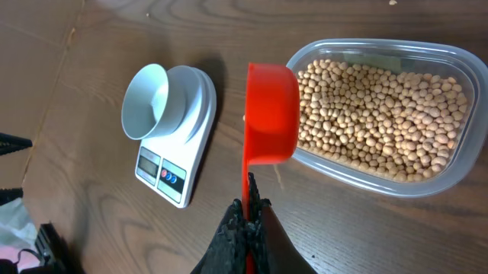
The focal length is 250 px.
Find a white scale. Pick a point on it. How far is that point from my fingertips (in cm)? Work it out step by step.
Where the fingertips would meet: pixel (241, 226), depth ≈ 9.5 cm
White scale: pixel (170, 151), depth ≈ 40.9 cm
Ahead = object depth - fingertip depth = 40.9 - 9.5 = 31.4 cm
Right of the fingertips ≈ -11.7 cm
Down from the fingertips ≈ -0.8 cm
Total distance = √(ahead² + right² + down²) = √(31.4² + (-11.7)² + (-0.8)²) = 33.5 cm
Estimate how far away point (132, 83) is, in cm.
40.5
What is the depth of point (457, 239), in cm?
20.5
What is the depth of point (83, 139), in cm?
67.6
